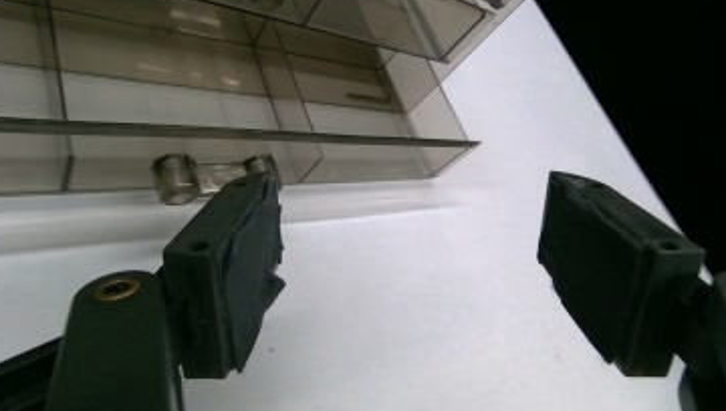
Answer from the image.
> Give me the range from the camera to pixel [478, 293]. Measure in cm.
19.3 centimeters
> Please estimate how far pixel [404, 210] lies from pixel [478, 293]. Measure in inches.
2.0 inches
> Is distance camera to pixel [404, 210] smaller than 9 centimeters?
no
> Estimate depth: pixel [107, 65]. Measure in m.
0.141 meters
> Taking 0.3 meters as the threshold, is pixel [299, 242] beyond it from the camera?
no
